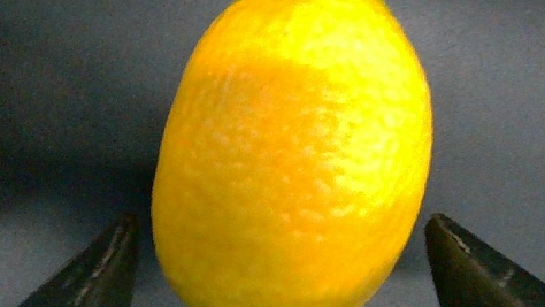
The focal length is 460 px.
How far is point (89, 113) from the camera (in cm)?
13.3
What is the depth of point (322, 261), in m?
0.072
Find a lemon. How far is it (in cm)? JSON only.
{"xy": [293, 150], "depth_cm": 7.1}
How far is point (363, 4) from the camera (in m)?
0.079
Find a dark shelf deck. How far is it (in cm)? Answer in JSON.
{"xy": [13, 18], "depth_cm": 13.3}
